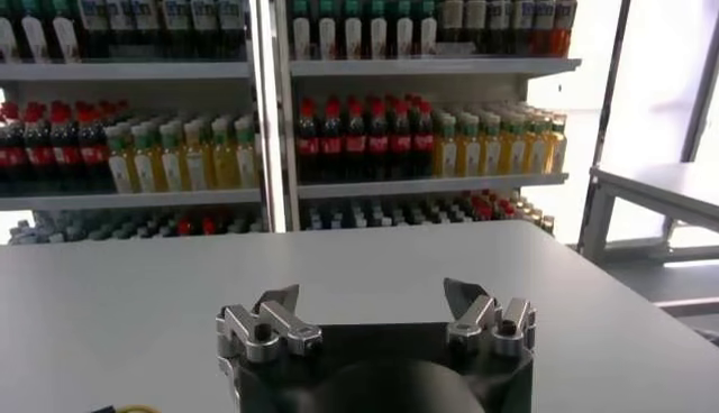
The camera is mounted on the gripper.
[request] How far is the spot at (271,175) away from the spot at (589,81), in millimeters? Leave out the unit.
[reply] 1531
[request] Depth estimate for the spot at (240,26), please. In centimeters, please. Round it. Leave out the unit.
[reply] 103
